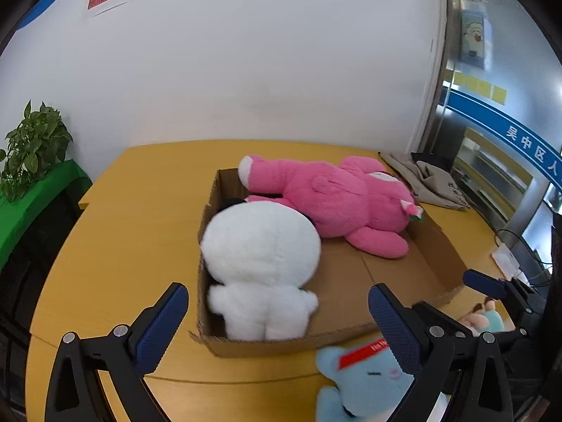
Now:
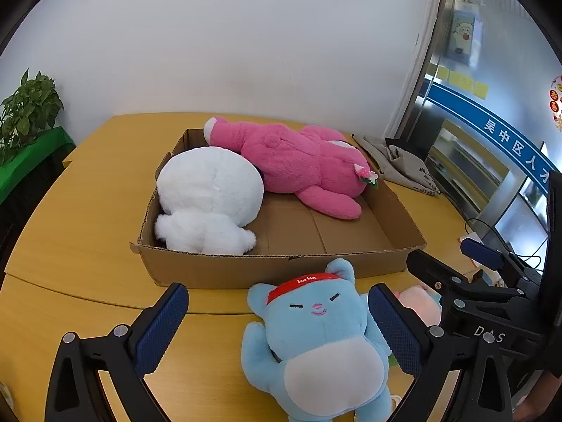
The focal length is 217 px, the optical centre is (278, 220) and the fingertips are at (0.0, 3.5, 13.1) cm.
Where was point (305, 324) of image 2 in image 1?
[384, 389]
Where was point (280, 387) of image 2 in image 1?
out of view
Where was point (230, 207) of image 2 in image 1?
[295, 276]
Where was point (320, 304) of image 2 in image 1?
[396, 369]
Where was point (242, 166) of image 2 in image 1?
[301, 227]
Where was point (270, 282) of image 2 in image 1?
[339, 344]
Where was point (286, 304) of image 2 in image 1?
[363, 372]
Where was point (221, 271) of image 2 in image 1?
[291, 346]
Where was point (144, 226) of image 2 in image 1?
[199, 307]
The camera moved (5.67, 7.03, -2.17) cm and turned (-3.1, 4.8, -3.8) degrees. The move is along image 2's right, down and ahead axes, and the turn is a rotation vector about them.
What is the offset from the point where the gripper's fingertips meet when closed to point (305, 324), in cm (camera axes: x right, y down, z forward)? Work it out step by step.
Match in image 1: (384, 389)
Lens distortion: too large to triangulate
Depth ≈ 18.9 cm
Right of the camera ≈ 2.5 cm
Down from the camera ≈ 9.9 cm
From the fingertips = (right, down, depth) - fingertips = (2.5, 9.9, 18.9) - (0.0, 3.5, 13.1) = (2.5, 6.4, 5.8) cm
Would closing now pinch that exact spot? no
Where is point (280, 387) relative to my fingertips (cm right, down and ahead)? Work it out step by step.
Match in image 1: out of view, so can't triangulate
Depth ≈ 16.7 cm
Right of the camera ≈ 0.1 cm
Down from the camera ≈ 16.4 cm
From the fingertips = (right, down, depth) - fingertips = (0.1, 16.4, 16.7) - (0.0, 3.5, 13.1) = (0.1, 12.9, 3.6) cm
Would closing now pinch that exact spot? no
